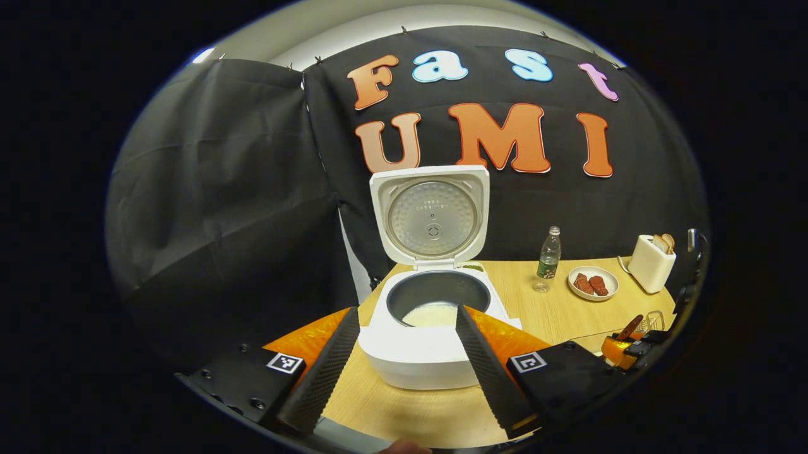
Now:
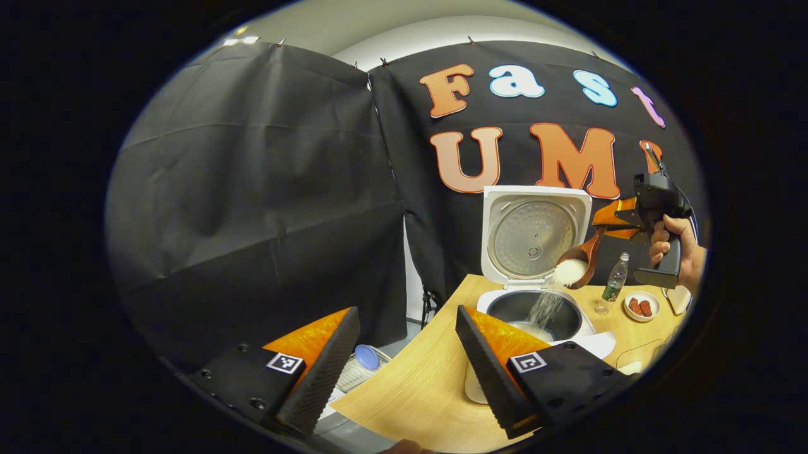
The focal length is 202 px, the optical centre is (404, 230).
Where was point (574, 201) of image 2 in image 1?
[468, 177]
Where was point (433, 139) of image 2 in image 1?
[357, 130]
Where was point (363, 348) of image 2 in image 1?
hidden
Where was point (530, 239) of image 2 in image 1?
[427, 220]
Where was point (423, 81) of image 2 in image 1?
[350, 75]
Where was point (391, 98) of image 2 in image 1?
[321, 94]
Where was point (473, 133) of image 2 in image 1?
[393, 121]
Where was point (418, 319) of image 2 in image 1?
hidden
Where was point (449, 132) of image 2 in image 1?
[372, 122]
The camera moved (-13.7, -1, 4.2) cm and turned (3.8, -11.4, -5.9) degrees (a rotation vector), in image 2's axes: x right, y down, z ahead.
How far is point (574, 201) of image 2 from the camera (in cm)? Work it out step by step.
Same point in image 1: (468, 177)
Lens distortion: too large to triangulate
Depth ≈ 29.1 cm
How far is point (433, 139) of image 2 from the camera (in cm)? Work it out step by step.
Same point in image 1: (357, 130)
Lens distortion: too large to triangulate
Depth ≈ 88.0 cm
